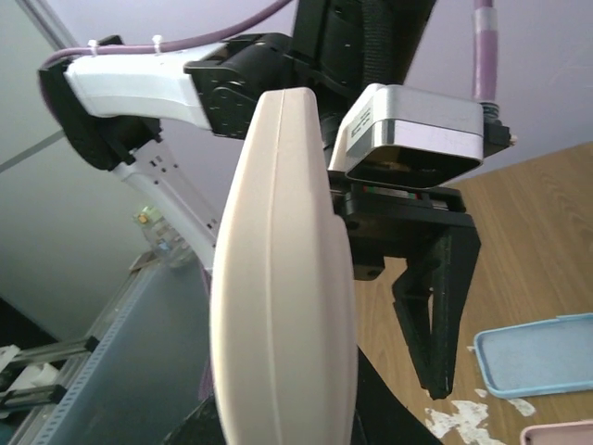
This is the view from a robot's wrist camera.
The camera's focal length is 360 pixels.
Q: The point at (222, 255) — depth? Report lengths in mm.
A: Roughly 59 mm
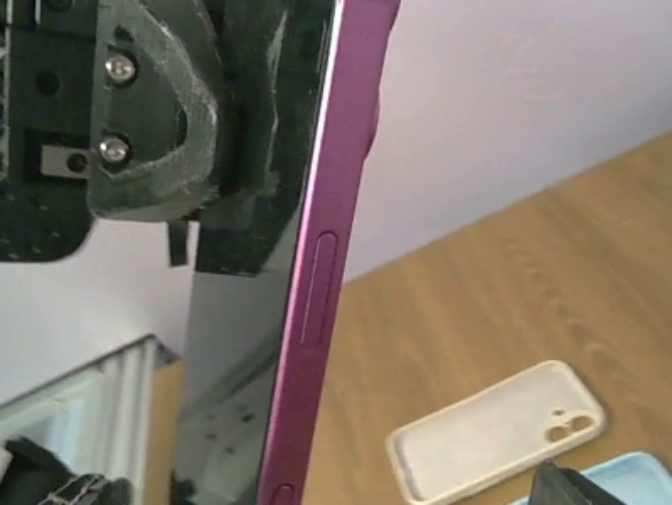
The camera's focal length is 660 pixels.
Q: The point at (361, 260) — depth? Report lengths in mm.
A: Roughly 775 mm
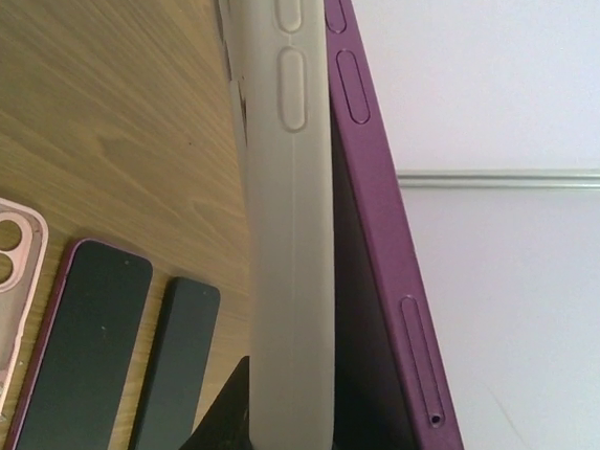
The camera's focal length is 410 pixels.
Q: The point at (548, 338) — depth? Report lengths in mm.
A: Roughly 678 mm
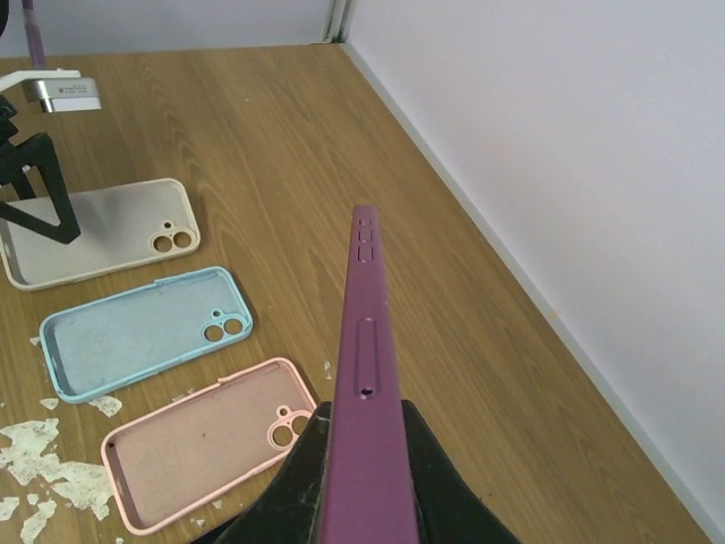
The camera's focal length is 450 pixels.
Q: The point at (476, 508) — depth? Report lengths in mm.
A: Roughly 56 mm
